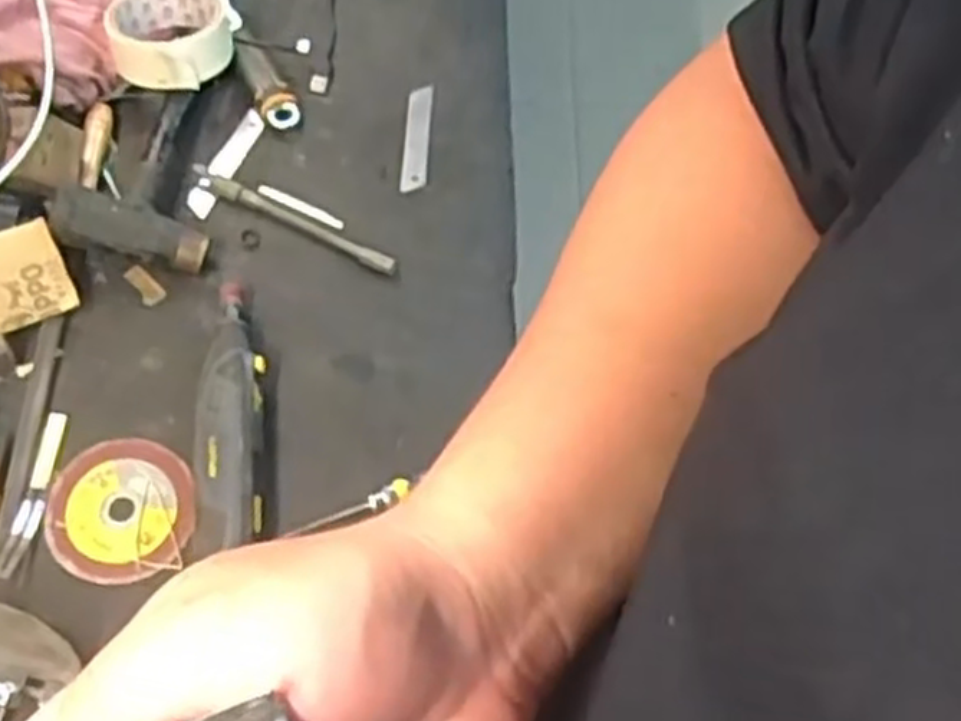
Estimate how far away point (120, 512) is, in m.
0.679
